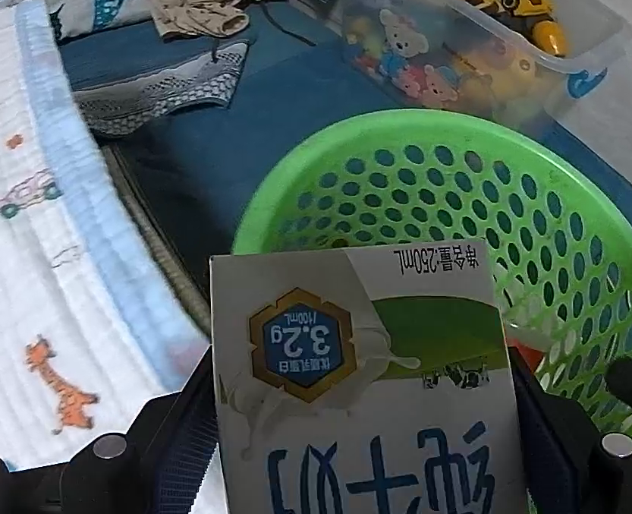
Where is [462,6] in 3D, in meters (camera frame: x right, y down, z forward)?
(0.182, -0.320, 0.515)

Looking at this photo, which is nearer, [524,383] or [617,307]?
[524,383]

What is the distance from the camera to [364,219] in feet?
1.15

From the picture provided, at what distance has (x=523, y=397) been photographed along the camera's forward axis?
0.292 feet

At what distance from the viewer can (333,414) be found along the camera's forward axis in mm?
89

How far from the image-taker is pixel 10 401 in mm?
182

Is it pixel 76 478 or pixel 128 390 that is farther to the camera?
pixel 128 390

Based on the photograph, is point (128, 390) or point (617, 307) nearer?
point (128, 390)

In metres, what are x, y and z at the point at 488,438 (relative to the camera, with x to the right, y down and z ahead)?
(0.035, 0.038, 0.086)

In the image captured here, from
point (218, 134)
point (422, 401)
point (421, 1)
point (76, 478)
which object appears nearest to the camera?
point (76, 478)

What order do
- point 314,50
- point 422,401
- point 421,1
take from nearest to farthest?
point 422,401 → point 421,1 → point 314,50

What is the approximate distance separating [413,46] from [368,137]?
0.46 meters

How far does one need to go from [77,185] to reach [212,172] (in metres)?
0.41

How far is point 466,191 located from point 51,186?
0.945ft

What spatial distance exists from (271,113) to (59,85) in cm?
45.4

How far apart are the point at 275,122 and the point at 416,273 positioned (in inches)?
25.46

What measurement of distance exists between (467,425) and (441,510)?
0.73 inches

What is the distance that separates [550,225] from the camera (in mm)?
319

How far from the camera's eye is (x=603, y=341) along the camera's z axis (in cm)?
28.5

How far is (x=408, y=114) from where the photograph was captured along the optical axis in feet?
0.96

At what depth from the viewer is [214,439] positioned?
0.10 meters

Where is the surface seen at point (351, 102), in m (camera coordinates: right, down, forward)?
(0.057, -0.257, 0.747)

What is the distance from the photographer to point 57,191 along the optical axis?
24.3 centimetres
